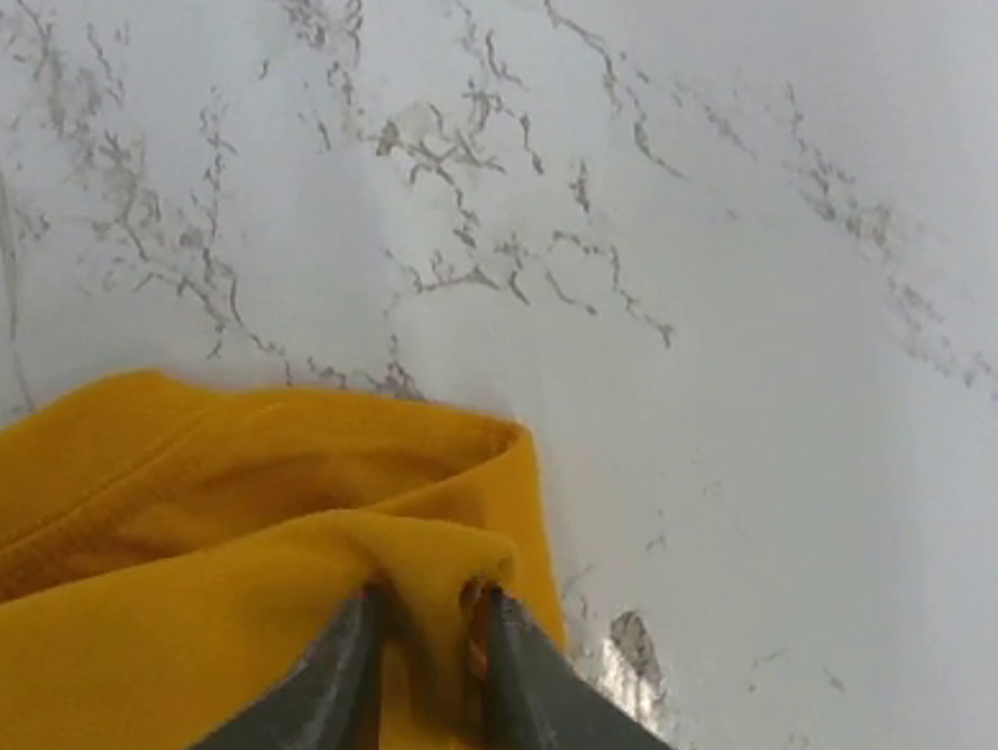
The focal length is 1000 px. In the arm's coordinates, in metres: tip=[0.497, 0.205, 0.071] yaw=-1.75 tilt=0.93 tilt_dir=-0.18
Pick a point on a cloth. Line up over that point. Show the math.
Cloth: at (31, 618)
Where the gripper would land: (433, 615)
Error right in the picture ≈ -0.066 m
Error up in the picture ≈ -0.001 m
Picture right, in the arm's axes = (cos(yaw), sin(yaw)) = (cos(-1.75), sin(-1.75)) = (-0.178, -0.984)
Picture up, in the arm's axes = (-sin(yaw), cos(yaw)) = (0.984, -0.178)
Move = error right × picture right + error up × picture up = -0.066 × (-0.178, -0.984) + (-0.001) × (0.984, -0.178) = (0.011, 0.065) m
Goal = tip + move = (0.497, 0.205) + (0.011, 0.065) = (0.508, 0.270) m
Length of the move = √(0.011² + 0.065²) = 0.066 m
Lined up already (within 0.02 m)? 0.066 ≥ 0.02, so no
